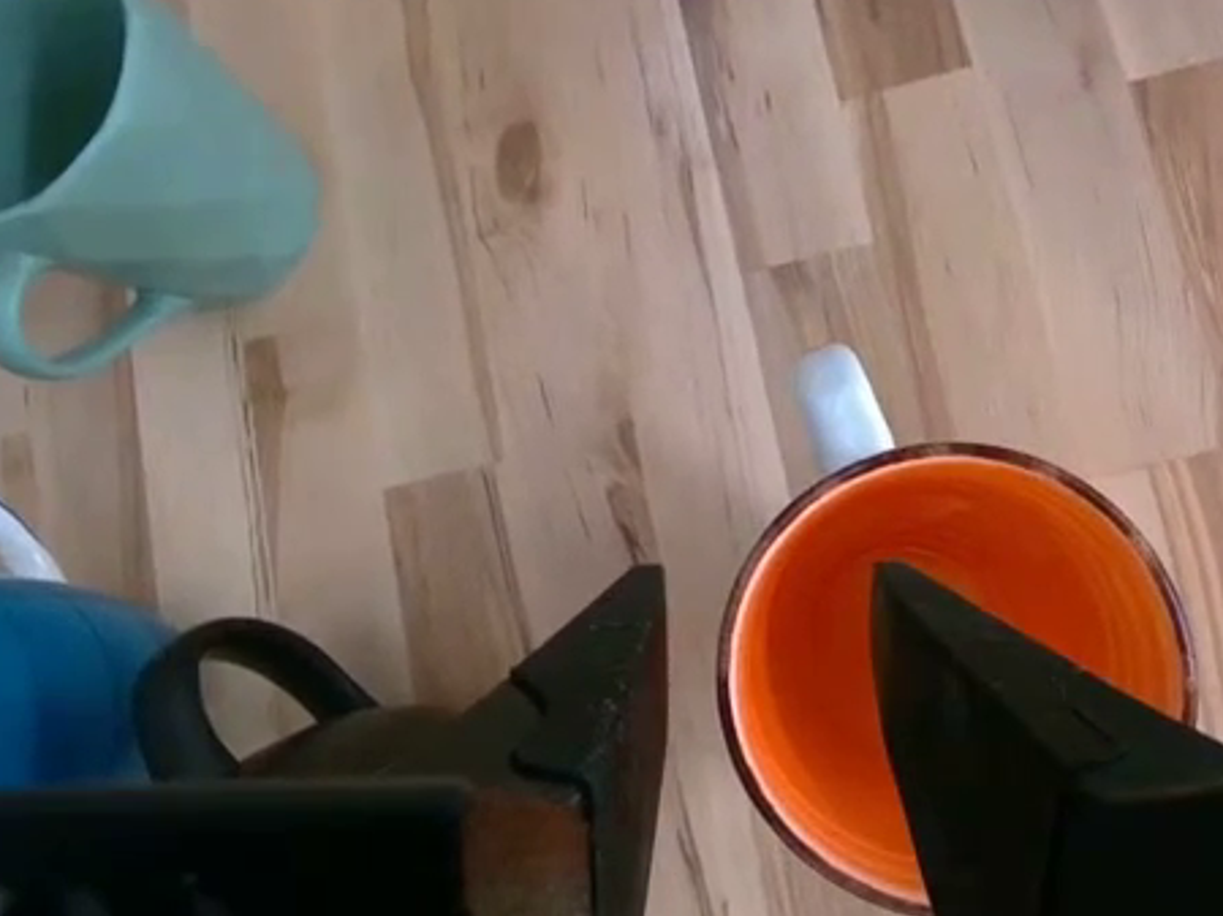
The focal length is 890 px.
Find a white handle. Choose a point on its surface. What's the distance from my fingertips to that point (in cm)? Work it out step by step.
Where the fingertips would meet: pixel (780, 604), depth ~ 10.9 cm
White handle: pixel (843, 411), depth ~ 18.8 cm
Ahead = object depth - fingertip depth = 18.8 - 10.9 = 7.9 cm
Right of the fingertips ~ 2.1 cm
Down from the fingertips ~ -2.7 cm
Straight-line distance = sqrt(ahead**2 + right**2 + down**2) = sqrt(7.9**2 + 2.1**2 + (-2.7)**2) = 8.6 cm
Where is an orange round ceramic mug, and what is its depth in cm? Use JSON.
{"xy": [968, 512], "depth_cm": 18.4}
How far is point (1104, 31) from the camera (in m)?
0.279
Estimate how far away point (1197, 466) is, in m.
0.259
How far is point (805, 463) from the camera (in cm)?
27.7
